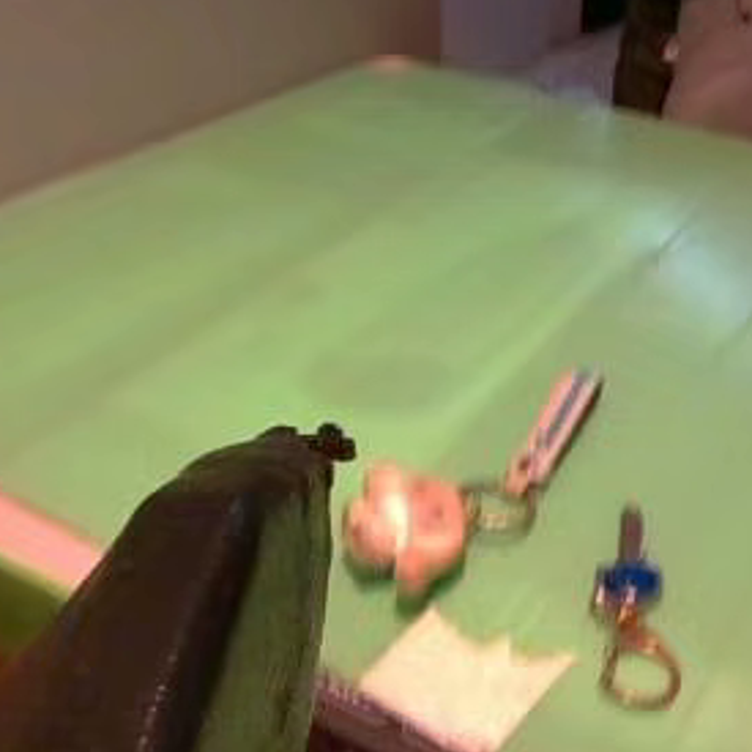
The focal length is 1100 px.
Operator: Set the gripper width for the pink pig charm: how wide is it?
Robot: 0.038 meters.
